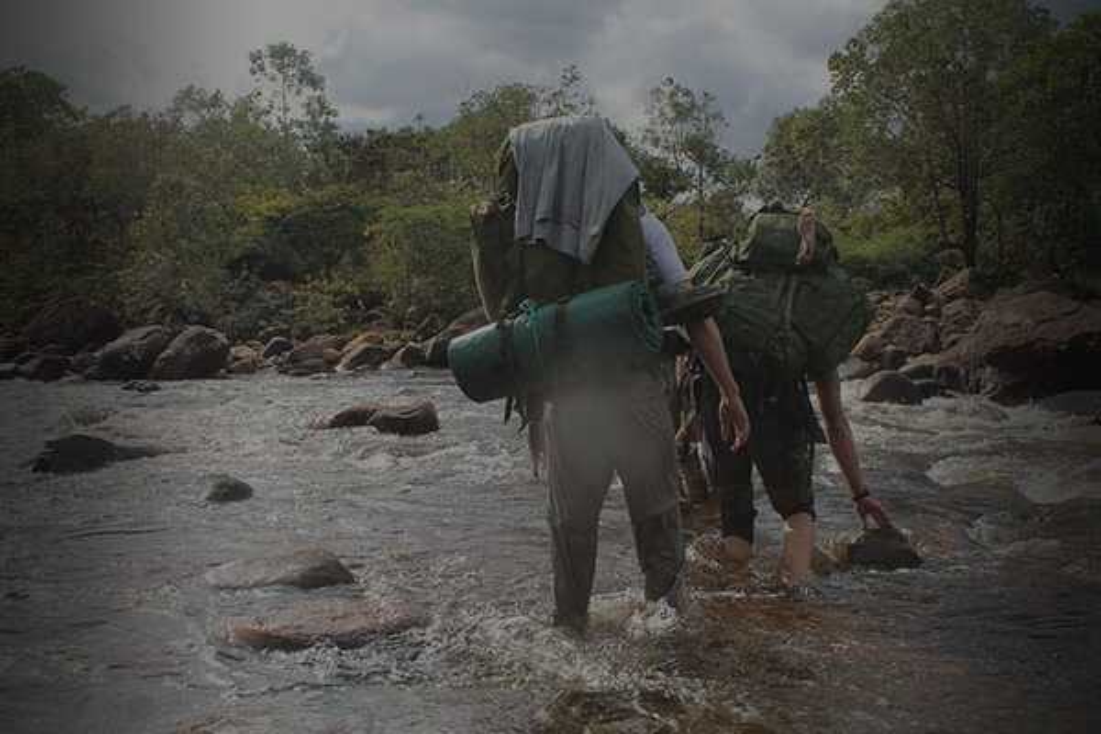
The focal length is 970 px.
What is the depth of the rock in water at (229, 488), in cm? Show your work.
Edges: (206, 491), (254, 491)
Real size: about 37.7 cm
Size in pixels = 254 - 206 = 48 px
Depth = focal length * real size / size in pixels = 970 * 37.7 / 48 = 761.9 cm
